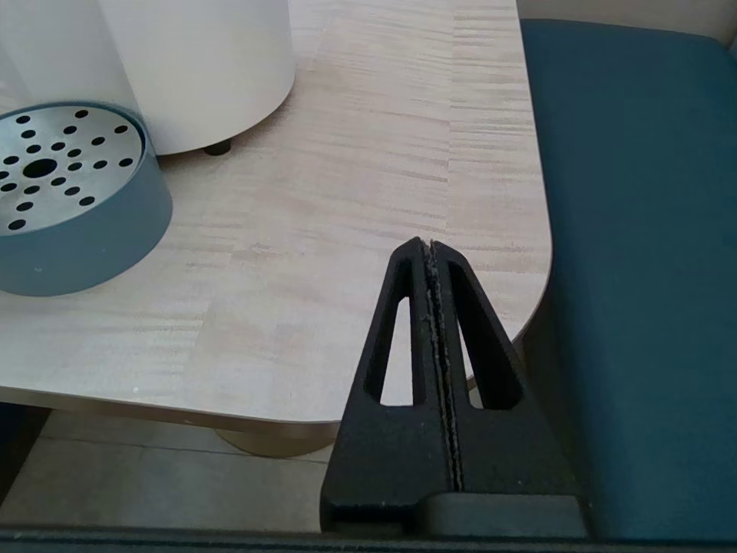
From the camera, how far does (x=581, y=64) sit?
101.7cm

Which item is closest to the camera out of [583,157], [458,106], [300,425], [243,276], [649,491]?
[300,425]

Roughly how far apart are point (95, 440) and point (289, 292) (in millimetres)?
950

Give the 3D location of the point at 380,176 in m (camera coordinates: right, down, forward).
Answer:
(0.008, -0.071, 0.351)

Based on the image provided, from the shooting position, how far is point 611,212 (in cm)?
74.6

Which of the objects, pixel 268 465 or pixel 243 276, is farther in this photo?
pixel 268 465

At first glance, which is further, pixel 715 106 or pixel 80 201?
pixel 715 106

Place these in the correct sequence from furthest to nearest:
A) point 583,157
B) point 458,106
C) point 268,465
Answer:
point 268,465 > point 583,157 > point 458,106

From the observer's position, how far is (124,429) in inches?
40.59

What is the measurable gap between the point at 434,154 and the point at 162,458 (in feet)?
2.950

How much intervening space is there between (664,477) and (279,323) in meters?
0.455

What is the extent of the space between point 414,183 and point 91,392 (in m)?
0.232

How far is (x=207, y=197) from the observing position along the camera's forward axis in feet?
1.117

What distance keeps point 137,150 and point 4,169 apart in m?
0.074

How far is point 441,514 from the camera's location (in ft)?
0.204

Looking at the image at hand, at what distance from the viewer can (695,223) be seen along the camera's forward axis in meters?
0.727

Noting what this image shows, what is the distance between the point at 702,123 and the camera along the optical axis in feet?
2.896

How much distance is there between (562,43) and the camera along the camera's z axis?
1074 millimetres

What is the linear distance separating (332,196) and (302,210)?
23mm

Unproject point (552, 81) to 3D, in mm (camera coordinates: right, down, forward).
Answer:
(369, -393, 982)

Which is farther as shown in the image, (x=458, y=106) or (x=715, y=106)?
(x=715, y=106)

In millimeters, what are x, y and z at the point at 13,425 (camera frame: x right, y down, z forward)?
(-668, 280, 938)

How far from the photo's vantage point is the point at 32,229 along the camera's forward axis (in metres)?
0.251
